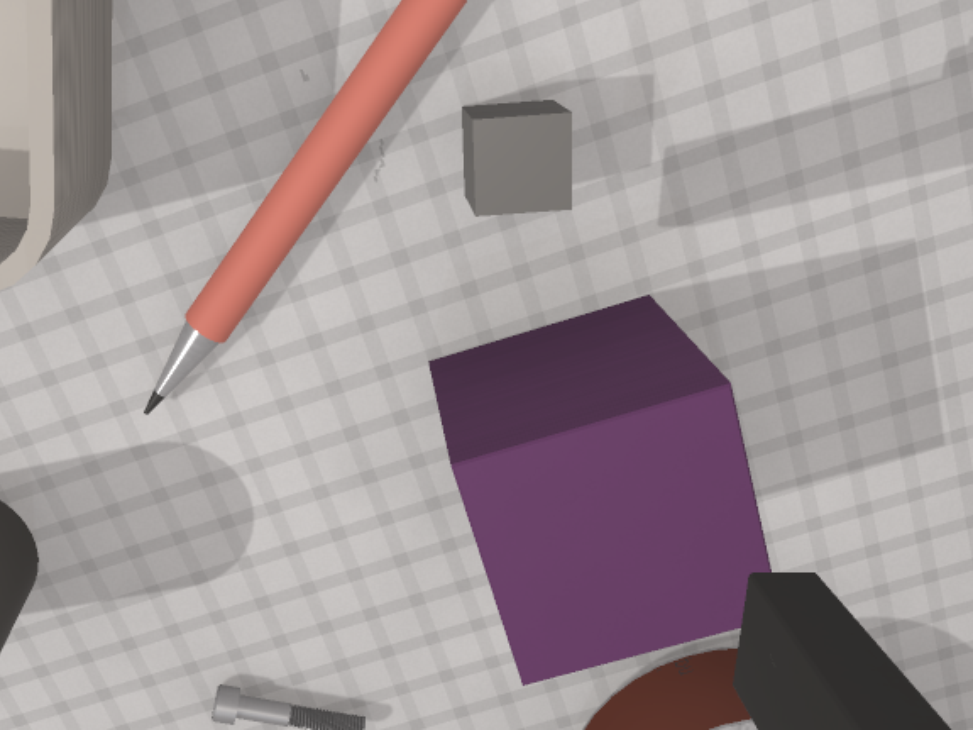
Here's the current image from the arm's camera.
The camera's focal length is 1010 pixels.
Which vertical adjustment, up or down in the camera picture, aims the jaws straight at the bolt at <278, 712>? For the jaws to point directly at the bolt at <278, 712>, the camera frame direction is down.
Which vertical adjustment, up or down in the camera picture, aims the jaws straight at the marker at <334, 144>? For the jaws to point directly at the marker at <334, 144>, the camera frame direction is up.
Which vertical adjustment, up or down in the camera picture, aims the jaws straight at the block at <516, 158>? For the jaws to point directly at the block at <516, 158>, the camera frame direction is up.
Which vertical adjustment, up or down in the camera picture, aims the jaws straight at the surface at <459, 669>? For the jaws to point directly at the surface at <459, 669>, the camera frame direction is down.
